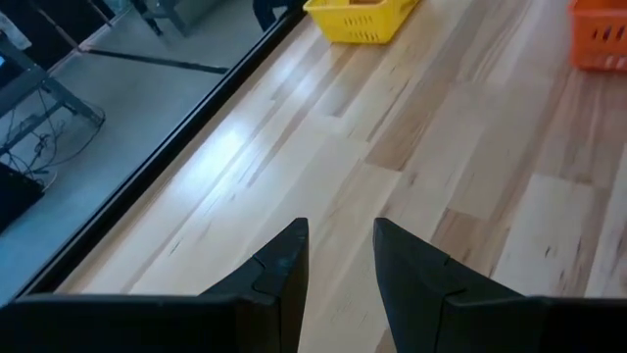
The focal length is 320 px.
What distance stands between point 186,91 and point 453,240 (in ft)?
8.368

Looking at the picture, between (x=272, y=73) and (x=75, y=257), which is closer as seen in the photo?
(x=75, y=257)

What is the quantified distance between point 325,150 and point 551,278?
0.203 m

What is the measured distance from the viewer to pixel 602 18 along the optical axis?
0.720 ft

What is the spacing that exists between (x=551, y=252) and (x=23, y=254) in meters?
2.640

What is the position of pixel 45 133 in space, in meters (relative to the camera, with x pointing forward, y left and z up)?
(2.727, 2.348, 0.394)

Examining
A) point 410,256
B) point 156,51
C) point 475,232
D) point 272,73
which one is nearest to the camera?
point 410,256

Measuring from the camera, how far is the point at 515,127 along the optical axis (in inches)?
10.00

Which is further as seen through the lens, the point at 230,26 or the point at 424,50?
the point at 230,26

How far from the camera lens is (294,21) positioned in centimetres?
49.1

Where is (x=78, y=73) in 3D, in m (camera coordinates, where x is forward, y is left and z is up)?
(3.562, 2.688, 1.204)

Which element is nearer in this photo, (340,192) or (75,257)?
(340,192)

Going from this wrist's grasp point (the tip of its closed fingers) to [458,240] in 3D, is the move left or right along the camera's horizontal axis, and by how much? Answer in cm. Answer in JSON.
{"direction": "right", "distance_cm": 8.9}

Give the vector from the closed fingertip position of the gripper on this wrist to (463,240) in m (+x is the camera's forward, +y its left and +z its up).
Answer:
(0.108, -0.092, -0.023)

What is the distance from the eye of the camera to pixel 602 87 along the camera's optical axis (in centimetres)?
24.7

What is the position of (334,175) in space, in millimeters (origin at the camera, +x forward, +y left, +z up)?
(292, -17, 4)

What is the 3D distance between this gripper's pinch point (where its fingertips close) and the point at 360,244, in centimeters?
13.9

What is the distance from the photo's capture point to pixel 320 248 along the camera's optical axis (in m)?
0.253

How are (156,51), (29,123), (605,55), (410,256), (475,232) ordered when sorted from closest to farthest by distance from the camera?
1. (410,256)
2. (475,232)
3. (605,55)
4. (29,123)
5. (156,51)

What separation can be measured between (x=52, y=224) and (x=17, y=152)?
102.1 cm

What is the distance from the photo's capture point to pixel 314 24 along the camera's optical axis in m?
0.477

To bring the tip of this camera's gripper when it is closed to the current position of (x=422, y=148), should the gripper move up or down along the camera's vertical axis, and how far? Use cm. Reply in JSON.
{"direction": "up", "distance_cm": 4.6}

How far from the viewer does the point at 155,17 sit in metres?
3.176

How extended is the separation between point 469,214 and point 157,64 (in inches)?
132.05

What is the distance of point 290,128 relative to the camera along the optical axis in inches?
13.87

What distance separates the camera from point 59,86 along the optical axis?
8.050 ft

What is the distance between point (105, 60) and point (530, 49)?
4.313 metres
